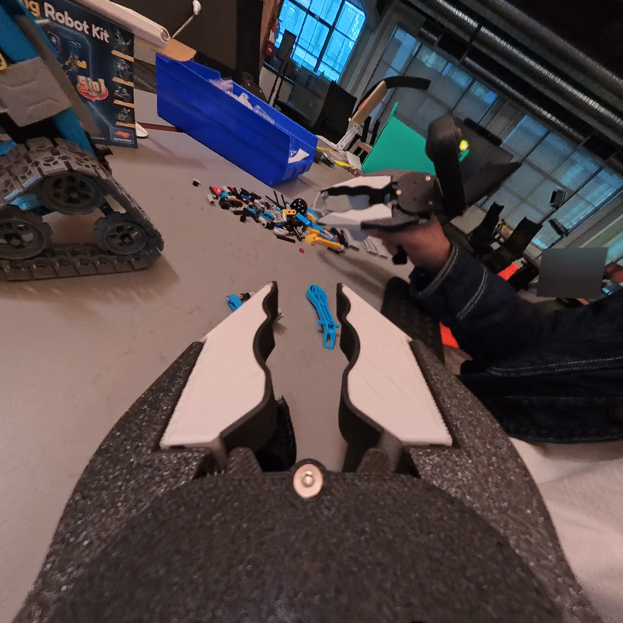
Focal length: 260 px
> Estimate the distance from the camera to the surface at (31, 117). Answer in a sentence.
The depth is 0.155 m.
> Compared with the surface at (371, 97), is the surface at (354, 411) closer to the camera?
yes
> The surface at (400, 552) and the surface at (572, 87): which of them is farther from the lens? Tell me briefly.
the surface at (572, 87)
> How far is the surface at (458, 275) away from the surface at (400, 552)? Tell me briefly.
Estimated: 0.390 m.
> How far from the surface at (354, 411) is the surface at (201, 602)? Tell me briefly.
approx 0.045 m
